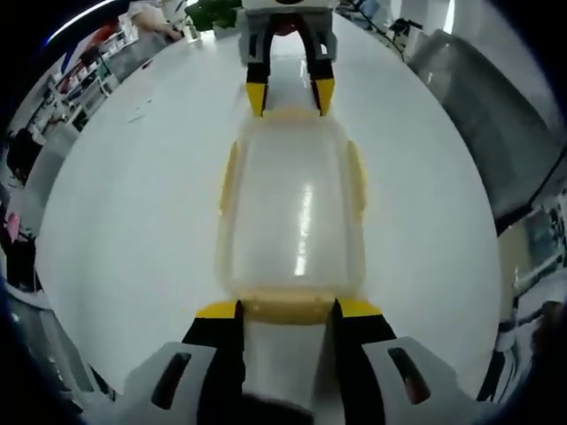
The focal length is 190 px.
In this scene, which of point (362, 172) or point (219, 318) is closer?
point (219, 318)

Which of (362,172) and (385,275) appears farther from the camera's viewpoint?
(362,172)

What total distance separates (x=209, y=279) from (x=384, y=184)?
0.571 feet

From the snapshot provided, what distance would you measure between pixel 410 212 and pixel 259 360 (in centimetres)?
17.9

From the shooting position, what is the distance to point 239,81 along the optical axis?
250 mm

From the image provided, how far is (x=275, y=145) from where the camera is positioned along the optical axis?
0.18 meters

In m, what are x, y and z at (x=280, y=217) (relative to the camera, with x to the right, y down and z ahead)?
(-0.006, 0.003, 0.151)

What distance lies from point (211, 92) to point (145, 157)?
5.78 inches

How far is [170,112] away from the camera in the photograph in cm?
23.3

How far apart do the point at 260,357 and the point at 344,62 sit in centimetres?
46.0

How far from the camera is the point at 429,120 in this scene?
200mm

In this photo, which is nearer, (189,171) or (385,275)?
(385,275)

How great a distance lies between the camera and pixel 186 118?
219 millimetres

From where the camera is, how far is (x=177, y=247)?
0.14 meters

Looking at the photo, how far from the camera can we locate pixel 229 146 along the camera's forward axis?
0.19m

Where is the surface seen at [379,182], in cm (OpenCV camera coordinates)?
(8.6, -2.9, 16.1)

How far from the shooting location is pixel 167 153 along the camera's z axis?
193mm

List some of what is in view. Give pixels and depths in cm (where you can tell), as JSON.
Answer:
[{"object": "end latch", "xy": [284, 308], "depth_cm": 11.9}, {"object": "clear plastic container", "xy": [292, 212]}, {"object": "round white table", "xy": [133, 221], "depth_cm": 15.9}]
